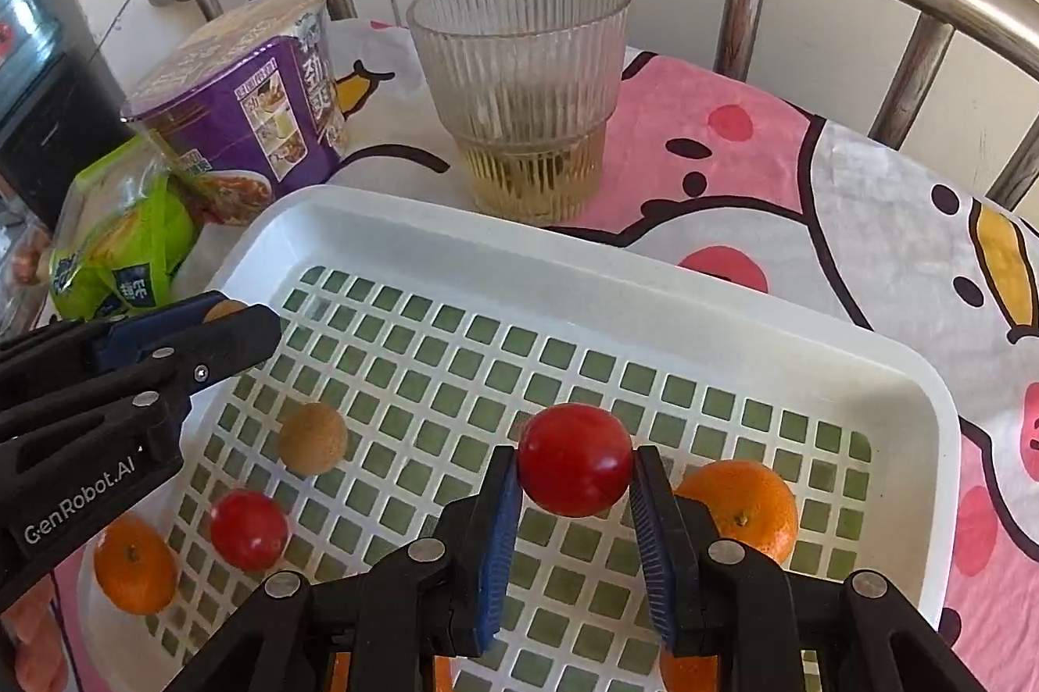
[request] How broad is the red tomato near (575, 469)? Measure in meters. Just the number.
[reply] 0.028
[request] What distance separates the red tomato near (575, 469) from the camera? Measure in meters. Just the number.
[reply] 0.107
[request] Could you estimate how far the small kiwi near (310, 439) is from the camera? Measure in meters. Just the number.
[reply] 0.145
